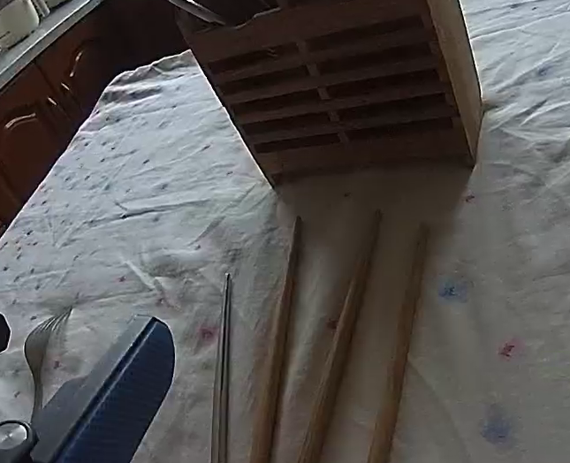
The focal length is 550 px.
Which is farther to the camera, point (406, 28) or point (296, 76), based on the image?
point (296, 76)

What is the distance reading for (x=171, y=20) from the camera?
149.0 centimetres

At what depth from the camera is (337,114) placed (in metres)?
0.308

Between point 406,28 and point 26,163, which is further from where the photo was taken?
point 26,163

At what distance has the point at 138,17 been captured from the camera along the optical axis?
4.943ft

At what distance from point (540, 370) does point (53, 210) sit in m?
0.461

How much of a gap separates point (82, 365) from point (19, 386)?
61mm

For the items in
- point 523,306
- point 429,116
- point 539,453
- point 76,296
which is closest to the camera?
point 539,453

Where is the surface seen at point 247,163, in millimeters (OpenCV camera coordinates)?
(-29, -50, 405)

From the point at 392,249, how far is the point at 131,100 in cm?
47.2

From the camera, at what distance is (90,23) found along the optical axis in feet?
4.761

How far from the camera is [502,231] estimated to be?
0.252 meters

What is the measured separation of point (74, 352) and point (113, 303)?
43mm

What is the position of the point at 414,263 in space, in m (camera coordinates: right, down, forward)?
(0.063, 0.016, 0.262)

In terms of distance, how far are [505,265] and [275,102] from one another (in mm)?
164

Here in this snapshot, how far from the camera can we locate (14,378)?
13.34 inches

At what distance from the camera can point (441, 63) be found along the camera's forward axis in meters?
0.258

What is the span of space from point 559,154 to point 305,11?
15.8 centimetres

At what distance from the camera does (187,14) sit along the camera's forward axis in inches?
11.77

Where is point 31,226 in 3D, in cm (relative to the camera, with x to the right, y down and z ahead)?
(-25.6, 0.1, 50.6)

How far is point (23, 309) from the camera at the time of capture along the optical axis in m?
0.397

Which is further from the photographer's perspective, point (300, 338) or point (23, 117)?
point (23, 117)

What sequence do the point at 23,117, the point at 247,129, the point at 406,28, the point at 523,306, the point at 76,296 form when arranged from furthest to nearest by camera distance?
the point at 23,117, the point at 76,296, the point at 247,129, the point at 406,28, the point at 523,306
